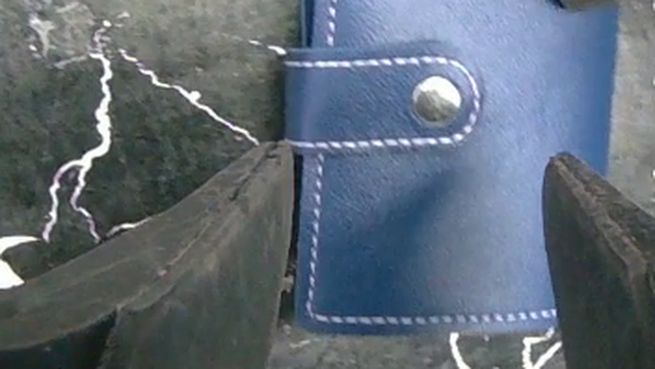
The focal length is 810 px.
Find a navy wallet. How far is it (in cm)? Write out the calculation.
Position in the image: (449, 73)
Opposite edges: (288, 77), (609, 101)
Span in the image = √((609 - 288)² + (101 - 77)²) = 322 px
Actual span ≈ 7.2 cm
Depth = focal length × actual span / span in the image = 810 × 7.2 / 322 = 18.1 cm
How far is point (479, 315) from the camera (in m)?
0.175
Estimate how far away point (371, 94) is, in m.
0.165
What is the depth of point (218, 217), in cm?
10.7
